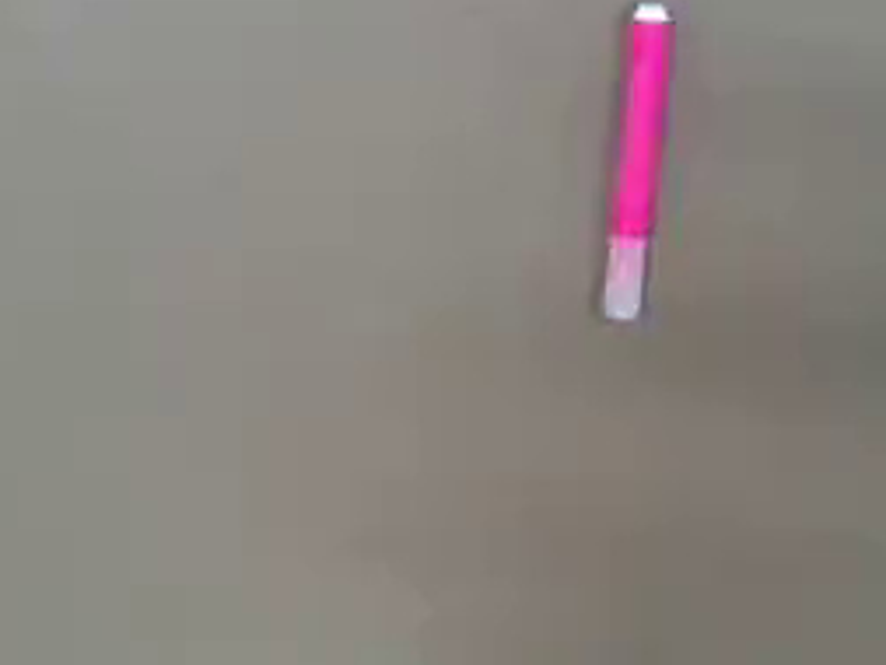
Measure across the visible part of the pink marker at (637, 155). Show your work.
True size ≈ 13.4 cm
Edge pixels: (623, 321), (651, 4)
Size in the image = sqrt((651 - 623)^2 + (321 - 4)^2) = 318 px
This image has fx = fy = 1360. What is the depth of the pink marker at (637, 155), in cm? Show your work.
Distance from the camera = focal length * true size / size in the image = 1360 * 13.4 / 318 = 57.3 cm
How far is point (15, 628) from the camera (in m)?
0.641
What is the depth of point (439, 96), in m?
0.571
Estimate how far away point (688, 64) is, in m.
0.564
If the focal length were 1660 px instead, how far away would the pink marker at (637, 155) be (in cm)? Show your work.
Distance from the camera = focal length * true size / size in the image = 1660 * 13.4 / 318 = 69.9 cm
